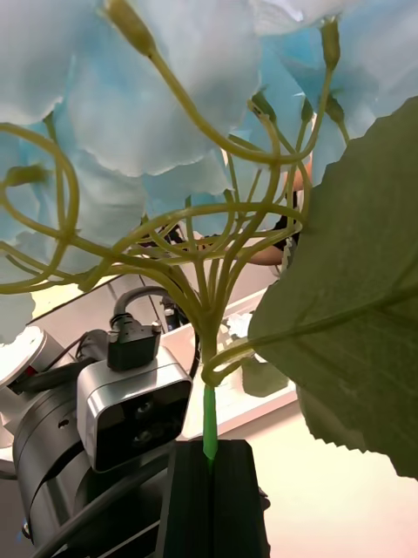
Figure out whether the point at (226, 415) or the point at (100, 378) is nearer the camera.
the point at (100, 378)
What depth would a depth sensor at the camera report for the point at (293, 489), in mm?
450 millimeters
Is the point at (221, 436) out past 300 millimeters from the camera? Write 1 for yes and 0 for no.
1
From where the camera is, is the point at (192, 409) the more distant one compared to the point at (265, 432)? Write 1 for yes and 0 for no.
1
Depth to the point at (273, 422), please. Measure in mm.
572 millimeters
